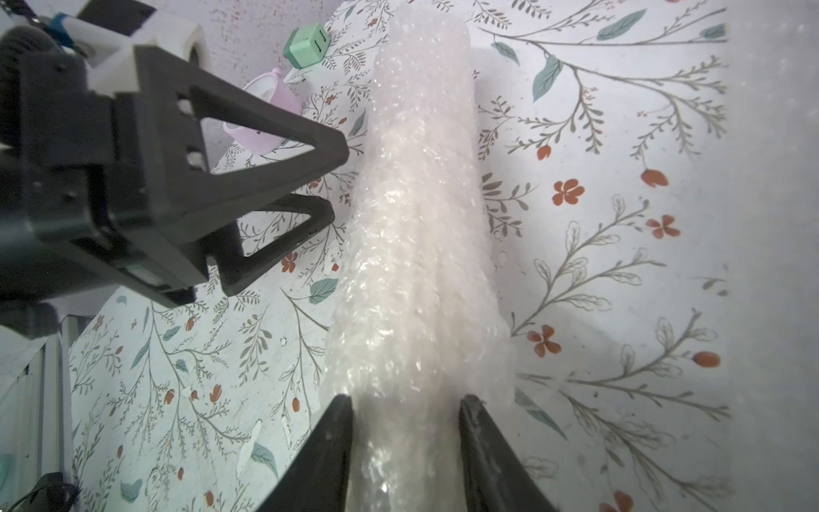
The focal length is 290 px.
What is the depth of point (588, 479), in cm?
11.4
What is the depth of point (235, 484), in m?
0.180
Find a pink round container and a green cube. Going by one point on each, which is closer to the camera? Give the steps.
Pink round container: at (280, 93), depth ≈ 30.8 cm
Green cube: at (308, 43), depth ≈ 34.7 cm
Compare the depths: 30.8 < 34.7
Answer: pink round container
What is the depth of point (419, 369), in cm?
8.6
